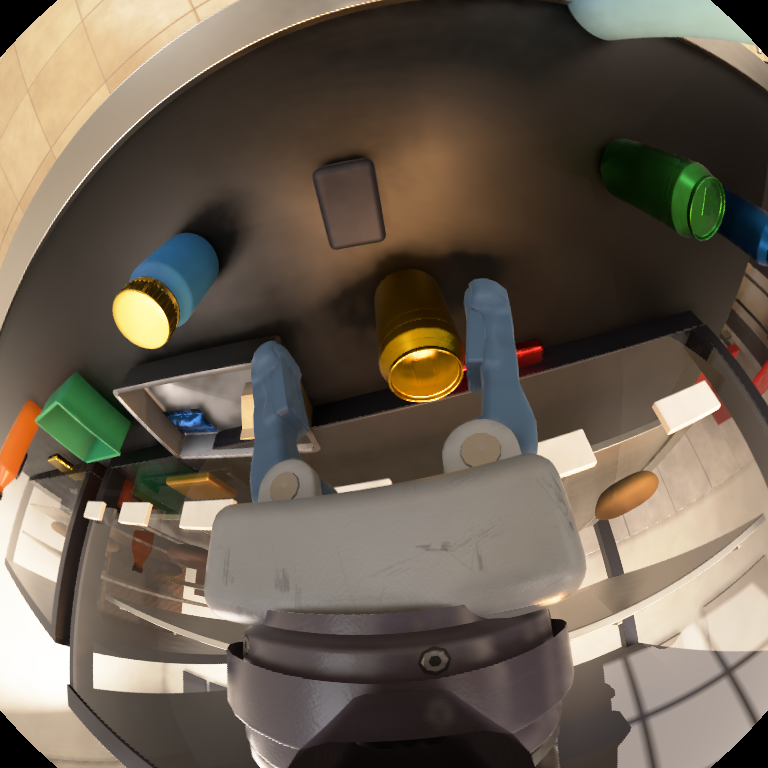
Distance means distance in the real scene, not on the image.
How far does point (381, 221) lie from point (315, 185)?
6.0cm

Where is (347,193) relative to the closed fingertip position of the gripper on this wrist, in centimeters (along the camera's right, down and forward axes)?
(-2.4, -12.1, 7.5)

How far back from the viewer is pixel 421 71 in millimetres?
141

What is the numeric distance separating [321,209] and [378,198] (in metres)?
0.045

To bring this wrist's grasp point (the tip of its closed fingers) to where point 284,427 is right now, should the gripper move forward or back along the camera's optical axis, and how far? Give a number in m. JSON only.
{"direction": "back", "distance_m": 0.026}

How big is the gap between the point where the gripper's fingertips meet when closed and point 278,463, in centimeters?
6.6

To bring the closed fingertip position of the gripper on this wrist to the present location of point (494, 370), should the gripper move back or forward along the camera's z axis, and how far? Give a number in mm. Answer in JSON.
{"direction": "back", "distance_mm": 41}

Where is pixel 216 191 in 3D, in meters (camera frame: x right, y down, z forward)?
(-0.146, -0.168, 0.200)

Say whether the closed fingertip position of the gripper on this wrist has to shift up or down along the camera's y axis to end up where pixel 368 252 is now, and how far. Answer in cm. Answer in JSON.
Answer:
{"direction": "up", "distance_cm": 9.9}

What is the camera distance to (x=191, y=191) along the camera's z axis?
19.4 cm

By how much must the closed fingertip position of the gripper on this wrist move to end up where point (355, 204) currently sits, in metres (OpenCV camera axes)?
(-0.018, -0.115, 0.083)

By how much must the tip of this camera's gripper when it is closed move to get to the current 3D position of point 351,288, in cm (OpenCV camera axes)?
(-2.9, -7.3, 16.9)

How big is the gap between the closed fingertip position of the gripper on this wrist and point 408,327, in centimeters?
9.0

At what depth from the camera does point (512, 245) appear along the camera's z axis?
0.852 ft

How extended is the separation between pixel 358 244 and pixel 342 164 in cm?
6.9

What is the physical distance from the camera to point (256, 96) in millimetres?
145

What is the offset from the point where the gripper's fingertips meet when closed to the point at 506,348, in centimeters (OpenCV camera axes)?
(4.0, 1.2, -3.7)

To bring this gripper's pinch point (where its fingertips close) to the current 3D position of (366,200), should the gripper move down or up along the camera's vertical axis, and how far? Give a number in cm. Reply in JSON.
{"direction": "up", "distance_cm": 11.7}

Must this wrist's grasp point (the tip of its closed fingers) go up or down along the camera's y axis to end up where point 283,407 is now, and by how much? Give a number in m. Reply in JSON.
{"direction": "down", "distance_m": 0.030}

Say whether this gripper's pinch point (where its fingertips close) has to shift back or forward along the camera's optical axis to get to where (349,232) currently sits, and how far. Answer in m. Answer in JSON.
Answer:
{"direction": "forward", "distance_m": 0.100}
